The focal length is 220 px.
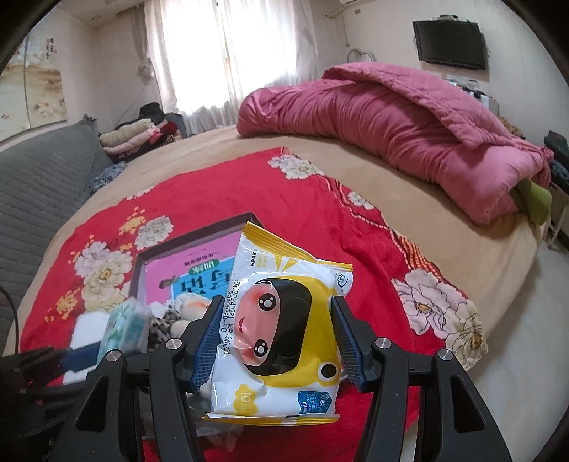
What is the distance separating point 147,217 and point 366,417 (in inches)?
24.11

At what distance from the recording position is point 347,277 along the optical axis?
12.5 cm

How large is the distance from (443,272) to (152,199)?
726mm

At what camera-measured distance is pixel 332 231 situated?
348mm

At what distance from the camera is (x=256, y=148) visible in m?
0.854

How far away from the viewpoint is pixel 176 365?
64 mm

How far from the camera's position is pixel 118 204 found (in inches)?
24.41

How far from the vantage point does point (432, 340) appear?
0.628 feet

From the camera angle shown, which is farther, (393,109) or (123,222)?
(123,222)

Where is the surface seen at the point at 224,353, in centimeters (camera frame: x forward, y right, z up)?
(9.4, -2.7, -5.3)

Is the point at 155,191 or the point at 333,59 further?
the point at 333,59

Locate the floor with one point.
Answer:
(533,320)

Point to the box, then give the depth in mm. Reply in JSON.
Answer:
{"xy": [142, 263], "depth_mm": 327}

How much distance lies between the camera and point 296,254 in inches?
4.82

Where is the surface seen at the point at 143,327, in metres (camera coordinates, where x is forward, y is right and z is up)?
(0.136, -0.106, -0.065)

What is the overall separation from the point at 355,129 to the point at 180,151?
3.284ft

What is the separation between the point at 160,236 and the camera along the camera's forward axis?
1.421ft

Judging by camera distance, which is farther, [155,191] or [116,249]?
[155,191]

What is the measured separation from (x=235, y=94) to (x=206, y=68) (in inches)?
21.28
